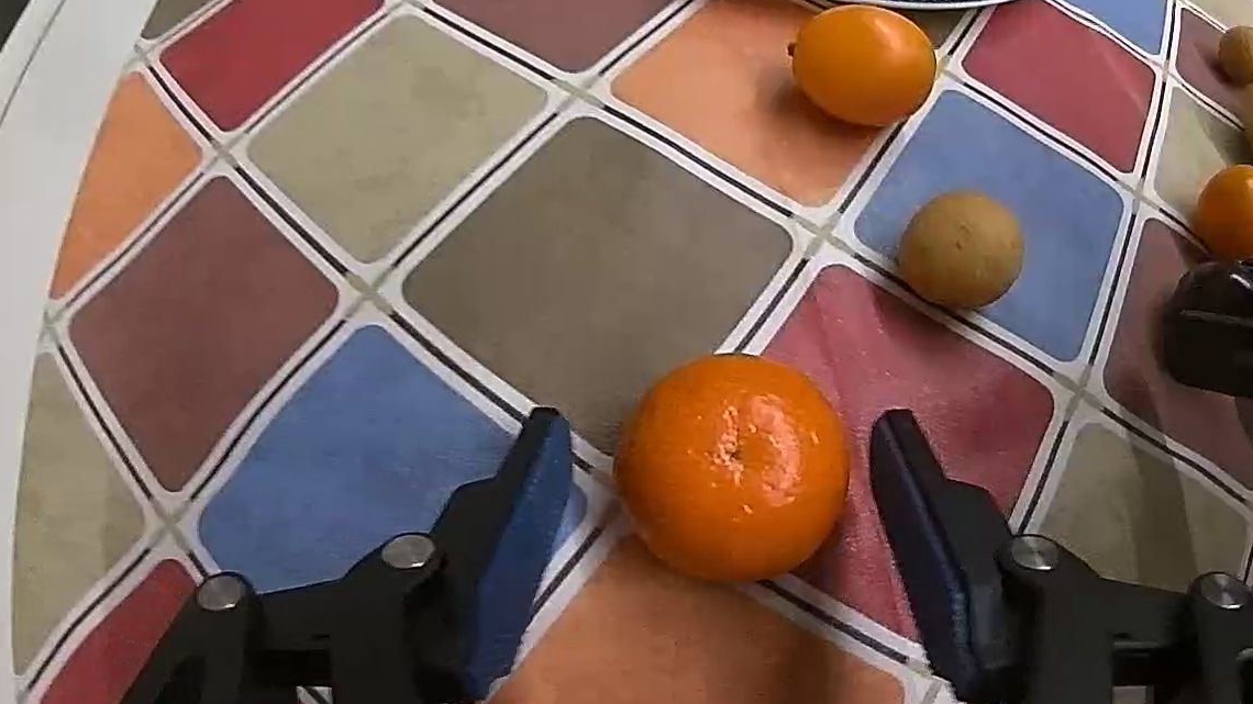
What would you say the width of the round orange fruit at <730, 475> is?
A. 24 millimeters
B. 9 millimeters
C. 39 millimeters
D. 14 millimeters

C

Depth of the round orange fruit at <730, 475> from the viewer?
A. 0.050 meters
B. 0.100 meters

B

